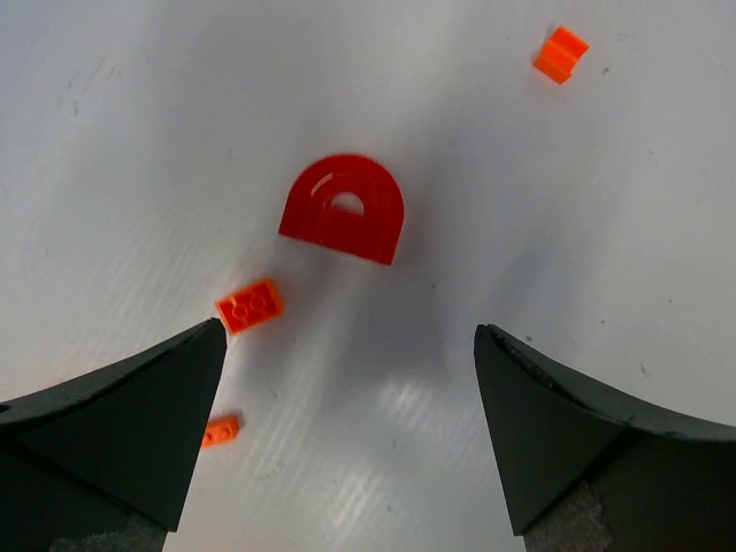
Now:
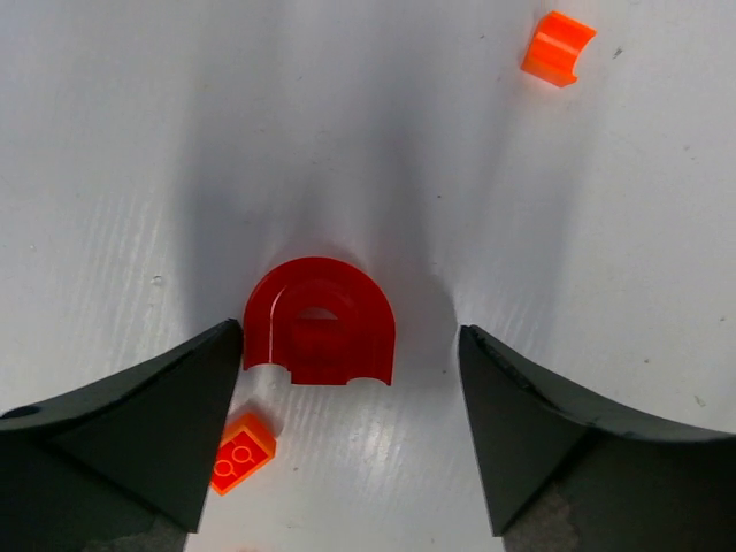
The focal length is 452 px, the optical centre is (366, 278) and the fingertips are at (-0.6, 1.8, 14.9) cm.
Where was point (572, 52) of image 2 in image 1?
[572, 58]
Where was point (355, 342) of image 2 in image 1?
[370, 226]
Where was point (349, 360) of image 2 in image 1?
[361, 239]
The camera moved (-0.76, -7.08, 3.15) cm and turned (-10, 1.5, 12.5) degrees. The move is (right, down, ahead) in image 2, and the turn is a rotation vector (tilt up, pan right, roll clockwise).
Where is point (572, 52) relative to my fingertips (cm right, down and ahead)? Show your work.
Same point in image 1: (572, 58)
Lens distortion: small
With the camera's turn undone = (572, 58) rotated by (10, -1.5, -12.5) degrees = (514, -91)
Disparity in y = -91 − 52 = -143 px
Pixels from centre = -91 − 278 = -369 px
Depth = (focal length × move down − pixels from centre × move ahead) / disparity = (452 × (-7.08) − (-369) × 3.15) / (-143) = (-3200.16 − (-1162.35)) / (-143) = -2037.81 / (-143) = 14.3 cm
Right of the camera ≈ 6.6 cm
Down from the camera ≈ -7.3 cm
From the fingertips = (right, down, depth) − fingertips = (6.6, -7.3, 14.3) − (-0.6, 1.8, 14.9) = (7.2, -9.1, -0.6) cm
Between the fingers? no
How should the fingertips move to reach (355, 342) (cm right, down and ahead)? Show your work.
Same point in image 1: (370, 226)
Lens distortion: small
With the camera's turn undone = (370, 226) rotated by (10, -1.5, -12.5) degrees = (338, 146)
Disparity in y = 146 − 342 = -196 px
Pixels from centre = 146 − 278 = -132 px
Depth = (focal length × move down − pixels from centre × move ahead) / disparity = (452 × (-7.08) − (-132) × 3.15) / (-196) = (-3200.16 − (-415.8)) / (-196) = -2784.36 / (-196) = 14.2 cm
Right of the camera = (x − centre x) × depth / focal length = (355 − 366) × 14.2 / 452 = -0.3 cm
Down from the camera = (y − centre y) × depth / focal length = (342 − 278) × 14.2 / 452 = 2.0 cm
From the fingertips = (right, down, depth) − fingertips = (-0.3, 2.0, 14.2) − (-0.6, 1.8, 14.9) = (0.3, 0.2, -0.7) cm
Between the fingers? yes
